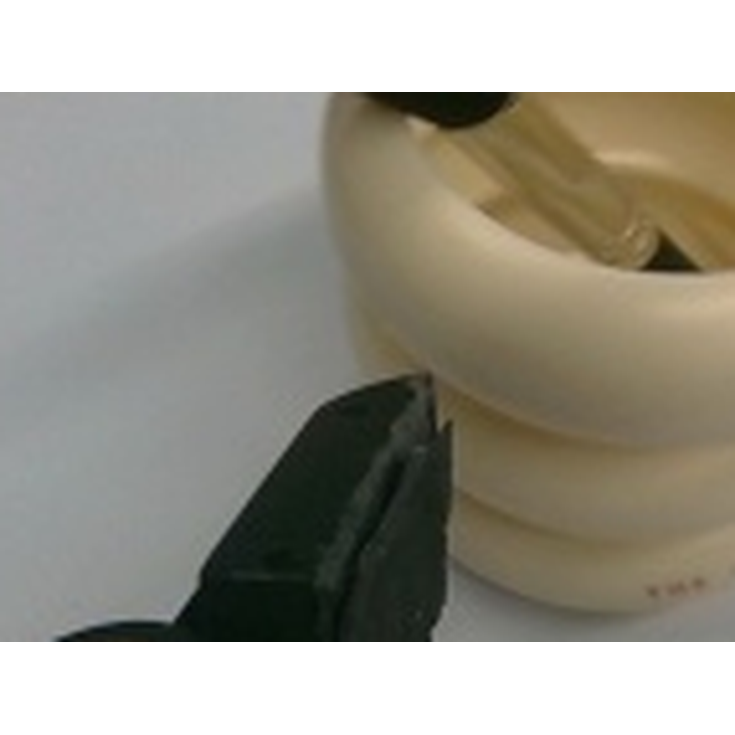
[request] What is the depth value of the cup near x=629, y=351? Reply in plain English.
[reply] The cup near x=629, y=351 sits 148 millimetres from the camera.
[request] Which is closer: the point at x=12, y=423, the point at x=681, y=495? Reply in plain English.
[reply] Of the point at x=12, y=423 and the point at x=681, y=495, the camera is closer to the point at x=681, y=495.
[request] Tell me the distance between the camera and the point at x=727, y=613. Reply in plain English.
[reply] The point at x=727, y=613 sits 220 millimetres from the camera.
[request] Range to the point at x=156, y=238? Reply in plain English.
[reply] Seen from the camera, the point at x=156, y=238 lies at a depth of 290 millimetres.
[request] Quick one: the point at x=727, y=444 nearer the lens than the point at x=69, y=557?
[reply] Yes.
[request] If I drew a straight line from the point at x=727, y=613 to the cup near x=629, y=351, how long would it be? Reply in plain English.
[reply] The real-world distance between the point at x=727, y=613 and the cup near x=629, y=351 is approximately 98 millimetres.
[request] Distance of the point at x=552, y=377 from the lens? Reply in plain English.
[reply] Judging by eye, the point at x=552, y=377 is 154 millimetres from the camera.
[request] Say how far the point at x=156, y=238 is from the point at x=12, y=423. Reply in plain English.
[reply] The distance of the point at x=156, y=238 from the point at x=12, y=423 is about 57 millimetres.
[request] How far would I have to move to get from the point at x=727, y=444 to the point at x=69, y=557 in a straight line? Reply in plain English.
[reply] Between the point at x=727, y=444 and the point at x=69, y=557, the distance is 141 millimetres.
